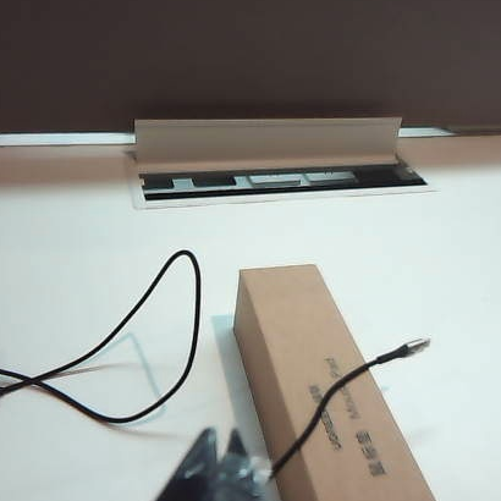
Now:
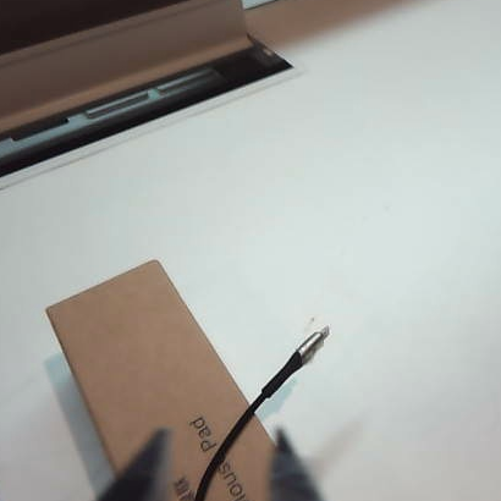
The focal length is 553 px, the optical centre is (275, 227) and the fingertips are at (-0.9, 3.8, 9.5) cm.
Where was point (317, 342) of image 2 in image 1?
[420, 345]
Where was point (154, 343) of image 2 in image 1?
[308, 310]
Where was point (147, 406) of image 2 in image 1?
[298, 340]
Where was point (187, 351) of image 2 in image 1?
[329, 320]
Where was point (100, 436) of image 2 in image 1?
[253, 360]
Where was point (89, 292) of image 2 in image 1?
[270, 269]
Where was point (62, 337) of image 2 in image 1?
[247, 288]
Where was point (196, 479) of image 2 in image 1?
[324, 389]
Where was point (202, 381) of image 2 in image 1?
[336, 340]
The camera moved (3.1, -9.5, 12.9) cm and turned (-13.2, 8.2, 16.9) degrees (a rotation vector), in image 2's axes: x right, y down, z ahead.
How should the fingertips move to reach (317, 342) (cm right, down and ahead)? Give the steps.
Match in image 1: (420, 345)
Lens distortion: small
Without the rotation = (420, 345) rotated by (13.2, -8.2, -16.9) degrees = (346, 182)
Shift in y = 182 − 342 = -160 px
Pixels from centre = 182 − 227 = -45 px
Depth = (focal length × move down − pixels from centre × move ahead) / shift = (553 × (-9.5) − (-45) × 12.9) / (-160) = (-5253.5 − (-580.5)) / (-160) = -4673 / (-160) = 29.2 cm
Right of the camera = (x − centre x) × depth / focal length = (317 − 275) × 29.2 / 553 = 2.2 cm
Down from the camera = (y − centre y) × depth / focal length = (342 − 227) × 29.2 / 553 = 6.1 cm
Offset = (right, down, depth) − fingertips = (2.2, 6.1, 29.2) − (-0.9, 3.8, 9.5) = (3.1, 2.3, 19.7) cm
Is that point where the fingertips would close? no
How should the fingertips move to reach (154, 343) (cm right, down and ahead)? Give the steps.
Match in image 1: (308, 310)
Lens distortion: small
Without the rotation = (308, 310) rotated by (13.2, -8.2, -16.9) degrees = (233, 182)
Shift in y = 182 − 343 = -161 px
Pixels from centre = 182 − 227 = -45 px
Depth = (focal length × move down − pixels from centre × move ahead) / shift = (553 × (-9.5) − (-45) × 12.9) / (-161) = (-5253.5 − (-580.5)) / (-161) = -4673 / (-161) = 29.0 cm
Right of the camera = (x − centre x) × depth / focal length = (154 − 275) × 29.0 / 553 = -6.3 cm
Down from the camera = (y − centre y) × depth / focal length = (343 − 227) × 29.0 / 553 = 6.1 cm
Offset = (right, down, depth) − fingertips = (-6.3, 6.1, 29.0) − (-0.9, 3.8, 9.5) = (-5.4, 2.3, 19.5) cm
Is that point where the fingertips would close? no
